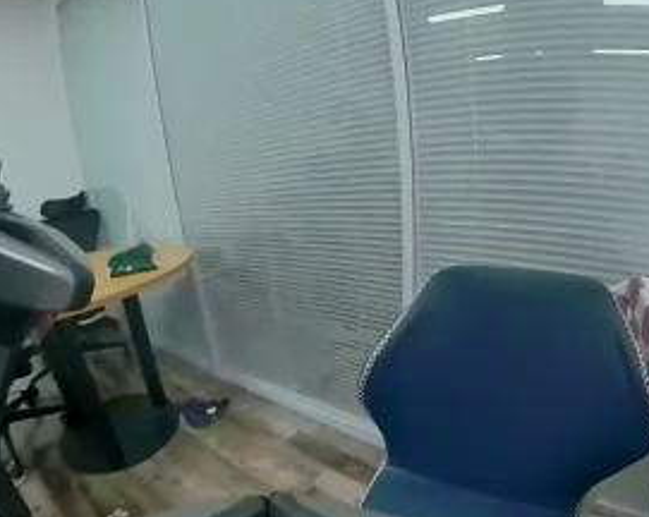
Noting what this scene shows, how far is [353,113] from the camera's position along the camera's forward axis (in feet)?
3.49

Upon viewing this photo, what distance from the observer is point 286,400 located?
5.073ft

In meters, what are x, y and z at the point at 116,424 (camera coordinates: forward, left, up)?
(1.402, 0.957, -0.759)

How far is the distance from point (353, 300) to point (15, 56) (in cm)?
260.2

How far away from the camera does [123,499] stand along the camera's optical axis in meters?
1.01

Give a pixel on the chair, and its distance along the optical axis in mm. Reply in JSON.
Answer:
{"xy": [511, 398], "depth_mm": 545}

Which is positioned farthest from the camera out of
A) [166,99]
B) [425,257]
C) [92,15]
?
[92,15]

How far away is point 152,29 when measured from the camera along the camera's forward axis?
143.8 centimetres

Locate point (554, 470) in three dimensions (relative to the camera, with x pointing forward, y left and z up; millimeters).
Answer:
(513, -400, -335)

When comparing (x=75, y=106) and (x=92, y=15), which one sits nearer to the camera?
(x=92, y=15)

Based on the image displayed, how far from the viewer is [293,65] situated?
1.12m

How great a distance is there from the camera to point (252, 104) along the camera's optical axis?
4.095 ft

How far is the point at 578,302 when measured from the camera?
52.5cm

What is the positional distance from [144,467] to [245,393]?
0.61 m

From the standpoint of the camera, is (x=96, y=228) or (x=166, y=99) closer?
(x=166, y=99)

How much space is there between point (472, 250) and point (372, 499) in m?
0.67

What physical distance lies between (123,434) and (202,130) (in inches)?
53.91

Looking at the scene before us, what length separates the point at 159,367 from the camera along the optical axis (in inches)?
76.03
